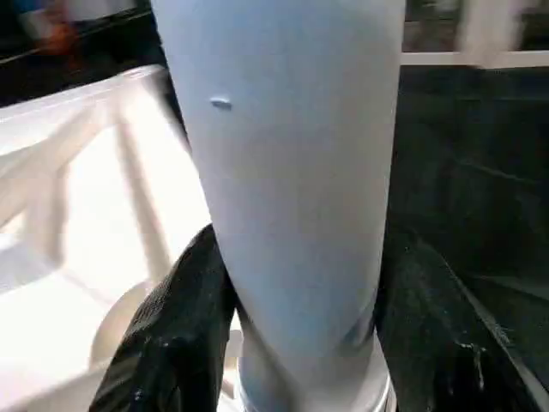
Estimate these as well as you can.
What's the distance to the upright leg at x=292, y=189 from the camera position?

About 0.054 metres.

Find the depth of point x=268, y=46.

0.044 metres or so.

What distance separates point x=338, y=188 from the upright leg at x=292, y=189?

~0.008 metres

